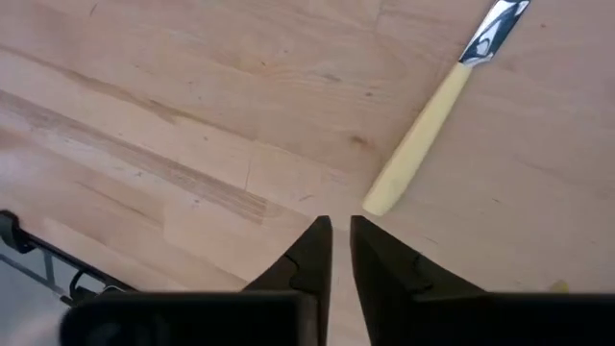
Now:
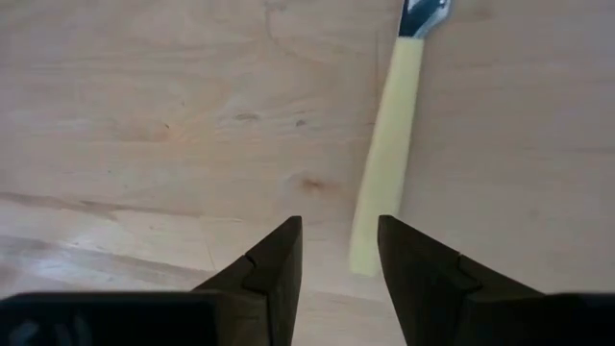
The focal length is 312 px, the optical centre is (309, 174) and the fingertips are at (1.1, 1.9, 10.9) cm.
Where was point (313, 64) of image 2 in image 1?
[395, 59]
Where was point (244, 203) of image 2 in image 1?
[298, 140]
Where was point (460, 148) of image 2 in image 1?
[469, 146]
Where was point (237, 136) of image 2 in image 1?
[317, 89]
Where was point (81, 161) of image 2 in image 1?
[167, 66]
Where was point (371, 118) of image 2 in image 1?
[419, 107]
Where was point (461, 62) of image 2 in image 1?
[489, 91]
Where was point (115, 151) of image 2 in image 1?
[206, 68]
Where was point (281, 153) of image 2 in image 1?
[344, 111]
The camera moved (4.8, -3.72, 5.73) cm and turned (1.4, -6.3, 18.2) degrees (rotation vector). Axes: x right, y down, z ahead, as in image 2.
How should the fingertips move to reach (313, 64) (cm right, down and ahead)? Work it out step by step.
Same point in image 1: (395, 59)
Lens distortion: small
Without the rotation = (395, 59) rotated by (-1.4, 6.3, -18.2) degrees = (391, 37)
Parallax in x = 391 - 313 = 78 px
Pixels from centre = 391 - 309 = 82 px
Depth = (focal length * move right - pixels from centre * move ahead) / parallax = (312 * 4.8 - 82 * 5.73) / 78 = (1497.6 - 469.86) / 78 = 1027.74 / 78 = 13.2 cm
Right of the camera = (x - centre x) * depth / focal length = (313 - 309) * 13.2 / 312 = 0.2 cm
Down from the camera = (y - centre y) * depth / focal length = (64 - 174) * 13.2 / 312 = -4.7 cm
From the fingertips = (right, down, depth) - fingertips = (0.2, -4.7, 13.2) - (1.1, 1.9, 10.9) = (-0.9, -6.6, 2.3) cm
Would the fingertips close on that exact spot? no
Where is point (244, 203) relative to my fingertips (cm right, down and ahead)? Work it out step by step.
Same point in image 1: (298, 140)
Lens distortion: small
Without the rotation = (298, 140) rotated by (-1.4, 6.3, -18.2) degrees = (323, 147)
Parallax in x = 323 - 244 = 79 px
Pixels from centre = 323 - 309 = 14 px
Depth = (focal length * move right - pixels from centre * move ahead) / parallax = (312 * 4.8 - 14 * 5.73) / 79 = (1497.6 - 80.22) / 79 = 1417.38 / 79 = 17.9 cm
Right of the camera = (x - centre x) * depth / focal length = (244 - 309) * 17.9 / 312 = -3.7 cm
Down from the camera = (y - centre y) * depth / focal length = (203 - 174) * 17.9 / 312 = 1.7 cm
From the fingertips = (right, down, depth) - fingertips = (-3.7, 1.7, 17.9) - (1.1, 1.9, 10.9) = (-4.8, -0.2, 7.0) cm
Would the fingertips close on that exact spot? no
